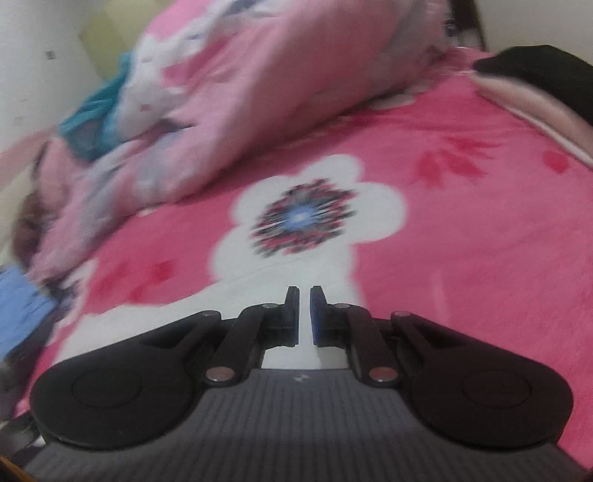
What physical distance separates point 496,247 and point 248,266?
0.262 m

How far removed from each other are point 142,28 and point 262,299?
7.453ft

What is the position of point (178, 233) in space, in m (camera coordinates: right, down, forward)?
(-0.214, 0.008, 0.451)

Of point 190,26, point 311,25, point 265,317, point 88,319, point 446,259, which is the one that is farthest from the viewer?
point 190,26

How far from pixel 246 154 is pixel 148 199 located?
30.0 centimetres

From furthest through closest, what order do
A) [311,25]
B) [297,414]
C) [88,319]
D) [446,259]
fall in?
[88,319]
[311,25]
[446,259]
[297,414]

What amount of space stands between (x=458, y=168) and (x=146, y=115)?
0.704m

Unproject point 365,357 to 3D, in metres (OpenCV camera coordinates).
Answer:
(0.016, 0.032, 0.062)

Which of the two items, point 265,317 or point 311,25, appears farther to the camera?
point 311,25

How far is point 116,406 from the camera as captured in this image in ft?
0.124

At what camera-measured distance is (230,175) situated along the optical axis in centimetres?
50.4

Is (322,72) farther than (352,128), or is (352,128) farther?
(352,128)

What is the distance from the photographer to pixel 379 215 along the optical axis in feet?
0.941

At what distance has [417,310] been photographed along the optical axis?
0.624ft

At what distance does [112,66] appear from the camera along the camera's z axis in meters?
1.564

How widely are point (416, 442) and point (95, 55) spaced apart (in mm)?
2685

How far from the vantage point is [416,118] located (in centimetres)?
40.1

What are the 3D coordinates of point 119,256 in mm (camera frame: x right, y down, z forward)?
(-395, 60, 506)

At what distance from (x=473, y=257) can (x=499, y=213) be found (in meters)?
0.062

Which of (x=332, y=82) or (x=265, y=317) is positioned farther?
(x=332, y=82)

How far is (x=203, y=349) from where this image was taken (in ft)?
0.233

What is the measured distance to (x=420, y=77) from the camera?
518 millimetres

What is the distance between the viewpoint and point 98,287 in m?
0.453
